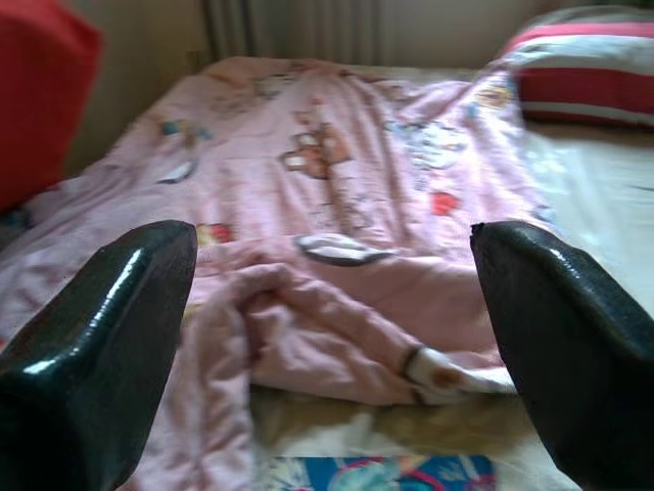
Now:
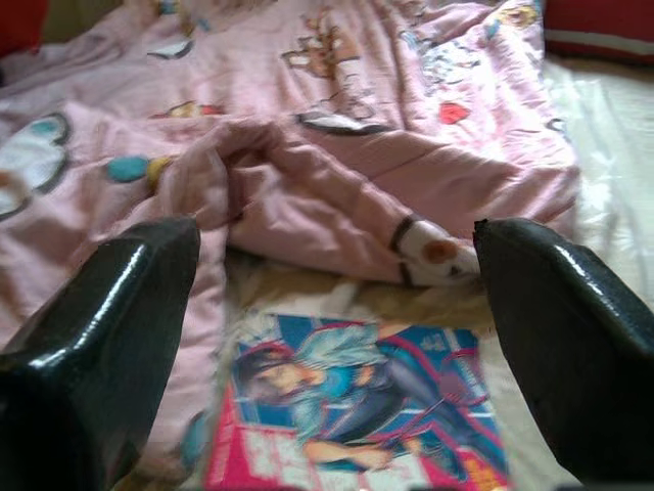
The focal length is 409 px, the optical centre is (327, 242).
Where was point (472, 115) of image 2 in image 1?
[463, 203]
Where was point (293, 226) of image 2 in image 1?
[309, 364]
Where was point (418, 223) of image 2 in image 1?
[423, 352]
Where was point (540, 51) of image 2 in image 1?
[519, 128]
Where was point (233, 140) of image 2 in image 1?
[247, 289]
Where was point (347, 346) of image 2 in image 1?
[372, 484]
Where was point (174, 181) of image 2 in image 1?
[197, 335]
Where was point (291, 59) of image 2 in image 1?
[288, 161]
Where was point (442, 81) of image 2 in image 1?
[431, 167]
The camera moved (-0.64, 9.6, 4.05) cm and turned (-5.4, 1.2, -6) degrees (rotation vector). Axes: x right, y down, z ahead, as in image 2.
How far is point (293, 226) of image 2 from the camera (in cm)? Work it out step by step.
Same point in image 1: (309, 364)
Lens distortion: small
Without the rotation = (309, 364) rotated by (5.4, -1.2, 6) degrees = (291, 320)
Disparity in y = 320 - 226 = 94 px
Pixels from centre = 320 - 242 = 78 px
Depth = (focal length * move down - pixels from centre * move ahead) / disparity = (409 * 9.6 - 78 * 4.05) / 94 = (3926.4 - 315.9) / 94 = 3610.5 / 94 = 38.4 cm
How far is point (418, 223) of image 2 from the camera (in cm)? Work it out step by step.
Same point in image 1: (423, 352)
Lens distortion: small
Without the rotation = (423, 352) rotated by (5.4, -1.2, 6) degrees = (402, 320)
Disparity in y = 320 - 223 = 97 px
Pixels from centre = 320 - 242 = 78 px
Depth = (focal length * move down - pixels from centre * move ahead) / disparity = (409 * 9.6 - 78 * 4.05) / 97 = (3926.4 - 315.9) / 97 = 3610.5 / 97 = 37.2 cm
